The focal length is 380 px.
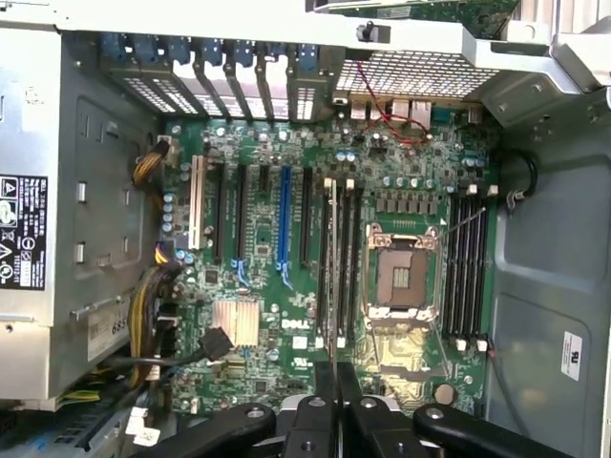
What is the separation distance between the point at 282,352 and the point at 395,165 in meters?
0.213

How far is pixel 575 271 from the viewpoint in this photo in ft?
0.870

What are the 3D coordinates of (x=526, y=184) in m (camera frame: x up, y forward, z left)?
(0.043, 0.328, -0.195)

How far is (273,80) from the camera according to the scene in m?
0.260

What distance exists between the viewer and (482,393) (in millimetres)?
373

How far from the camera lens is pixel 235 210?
35.5cm

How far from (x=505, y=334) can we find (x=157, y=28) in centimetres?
36.6

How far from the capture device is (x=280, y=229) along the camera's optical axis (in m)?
0.353

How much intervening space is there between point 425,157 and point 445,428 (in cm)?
31.4

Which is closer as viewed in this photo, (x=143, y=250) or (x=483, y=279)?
(x=143, y=250)

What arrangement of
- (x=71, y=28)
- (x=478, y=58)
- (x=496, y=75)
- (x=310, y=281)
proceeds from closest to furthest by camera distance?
(x=71, y=28)
(x=478, y=58)
(x=496, y=75)
(x=310, y=281)

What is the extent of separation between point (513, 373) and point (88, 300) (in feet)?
1.145

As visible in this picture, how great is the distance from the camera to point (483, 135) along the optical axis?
36.6 cm

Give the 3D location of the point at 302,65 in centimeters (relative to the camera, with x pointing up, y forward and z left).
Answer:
(10.9, 24.1, 0.2)

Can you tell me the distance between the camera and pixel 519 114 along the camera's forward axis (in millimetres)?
286

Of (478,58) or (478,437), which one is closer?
(478,437)

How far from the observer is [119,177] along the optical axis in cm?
28.5

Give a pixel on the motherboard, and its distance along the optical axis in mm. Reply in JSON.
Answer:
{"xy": [258, 277], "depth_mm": 364}

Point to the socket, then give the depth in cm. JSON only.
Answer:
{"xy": [401, 277], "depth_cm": 36.7}
